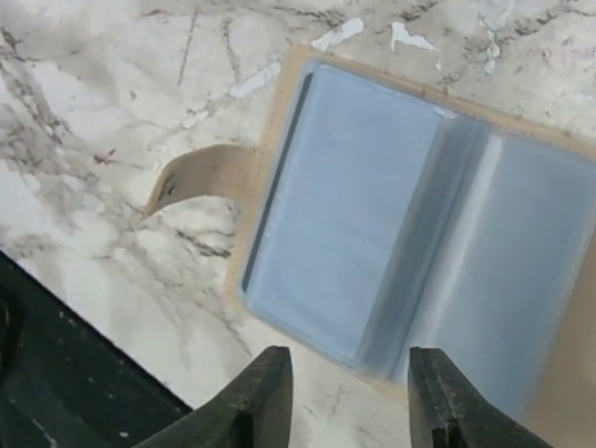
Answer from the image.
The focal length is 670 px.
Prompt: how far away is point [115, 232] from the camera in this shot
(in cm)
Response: 31.5

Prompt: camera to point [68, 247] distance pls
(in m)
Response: 0.334

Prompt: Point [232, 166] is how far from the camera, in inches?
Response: 10.4

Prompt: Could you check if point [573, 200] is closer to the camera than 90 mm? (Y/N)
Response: N.

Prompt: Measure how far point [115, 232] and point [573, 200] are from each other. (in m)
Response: 0.206

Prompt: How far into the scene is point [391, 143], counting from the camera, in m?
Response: 0.218

